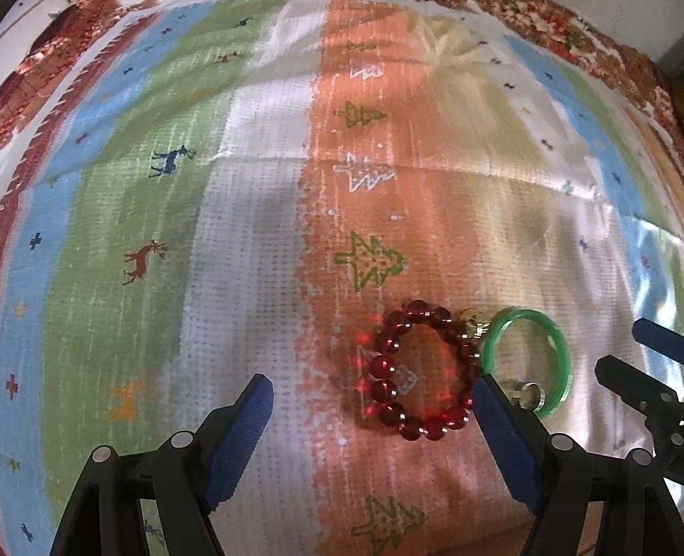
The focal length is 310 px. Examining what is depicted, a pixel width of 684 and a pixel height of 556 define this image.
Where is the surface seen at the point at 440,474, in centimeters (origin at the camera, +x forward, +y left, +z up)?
(13.9, -5.2, -10.8)

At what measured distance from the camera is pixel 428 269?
0.183m

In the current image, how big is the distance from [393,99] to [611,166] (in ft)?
0.984

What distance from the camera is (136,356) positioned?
0.142 metres

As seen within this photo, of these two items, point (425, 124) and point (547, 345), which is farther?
point (425, 124)

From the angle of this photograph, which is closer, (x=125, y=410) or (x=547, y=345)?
(x=125, y=410)

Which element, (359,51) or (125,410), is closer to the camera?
(125,410)

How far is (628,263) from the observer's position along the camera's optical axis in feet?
0.705

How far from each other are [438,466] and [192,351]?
0.146m

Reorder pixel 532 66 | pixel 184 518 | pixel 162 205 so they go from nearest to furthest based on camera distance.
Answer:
pixel 184 518, pixel 162 205, pixel 532 66

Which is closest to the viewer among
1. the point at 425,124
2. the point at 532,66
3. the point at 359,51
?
the point at 425,124

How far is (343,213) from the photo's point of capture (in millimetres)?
191

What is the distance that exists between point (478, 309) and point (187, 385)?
0.173 metres

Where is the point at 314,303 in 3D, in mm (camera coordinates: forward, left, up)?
(166, 15, -14)

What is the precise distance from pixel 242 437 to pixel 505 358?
0.507 feet

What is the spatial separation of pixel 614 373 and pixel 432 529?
0.132 m

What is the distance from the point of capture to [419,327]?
169 mm

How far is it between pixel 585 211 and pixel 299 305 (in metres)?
0.269

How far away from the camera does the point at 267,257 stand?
174mm

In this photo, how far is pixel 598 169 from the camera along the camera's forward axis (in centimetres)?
24.8

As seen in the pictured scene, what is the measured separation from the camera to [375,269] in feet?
0.589

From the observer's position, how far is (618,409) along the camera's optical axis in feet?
0.513

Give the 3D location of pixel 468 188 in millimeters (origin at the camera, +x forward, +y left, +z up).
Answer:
(212, -92, 69)
